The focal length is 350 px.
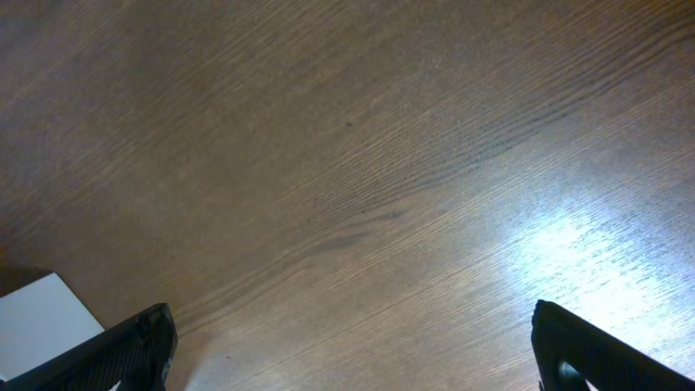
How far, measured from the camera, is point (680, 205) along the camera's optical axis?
0.297 m

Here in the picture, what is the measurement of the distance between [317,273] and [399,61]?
202mm

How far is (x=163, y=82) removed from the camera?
30.7 centimetres

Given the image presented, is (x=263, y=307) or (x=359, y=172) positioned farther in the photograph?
(x=263, y=307)

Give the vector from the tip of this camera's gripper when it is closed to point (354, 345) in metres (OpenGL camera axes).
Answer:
(0.010, -0.115, -0.253)

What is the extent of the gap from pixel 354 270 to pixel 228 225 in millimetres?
126

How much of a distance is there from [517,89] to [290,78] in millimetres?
189

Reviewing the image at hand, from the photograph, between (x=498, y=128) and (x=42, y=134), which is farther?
(x=42, y=134)

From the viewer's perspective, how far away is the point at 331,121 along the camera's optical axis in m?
0.304

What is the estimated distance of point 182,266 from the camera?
0.343 meters

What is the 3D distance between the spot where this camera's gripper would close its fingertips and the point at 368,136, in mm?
227

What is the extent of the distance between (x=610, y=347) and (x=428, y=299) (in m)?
0.273

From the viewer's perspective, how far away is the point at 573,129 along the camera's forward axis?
29.1 cm

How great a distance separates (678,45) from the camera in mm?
273

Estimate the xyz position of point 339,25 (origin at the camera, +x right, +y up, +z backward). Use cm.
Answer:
(-0.4, 13.8, -28.7)

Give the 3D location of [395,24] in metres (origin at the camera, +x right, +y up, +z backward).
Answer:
(0.042, 0.137, -0.284)

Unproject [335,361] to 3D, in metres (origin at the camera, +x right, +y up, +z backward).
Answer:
(-0.009, -0.168, -0.352)

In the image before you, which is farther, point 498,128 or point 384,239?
point 384,239

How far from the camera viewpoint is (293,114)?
305 mm

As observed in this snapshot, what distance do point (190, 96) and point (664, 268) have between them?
445 millimetres

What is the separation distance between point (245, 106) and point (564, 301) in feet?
1.107

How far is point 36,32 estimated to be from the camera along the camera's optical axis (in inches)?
12.08

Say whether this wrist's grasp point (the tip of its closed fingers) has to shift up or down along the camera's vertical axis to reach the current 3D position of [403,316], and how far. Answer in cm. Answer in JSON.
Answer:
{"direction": "down", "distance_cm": 8.2}

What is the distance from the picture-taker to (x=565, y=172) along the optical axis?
0.979 ft

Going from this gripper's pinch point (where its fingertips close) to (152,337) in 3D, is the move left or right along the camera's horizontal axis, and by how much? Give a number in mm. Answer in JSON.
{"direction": "left", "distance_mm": 46}
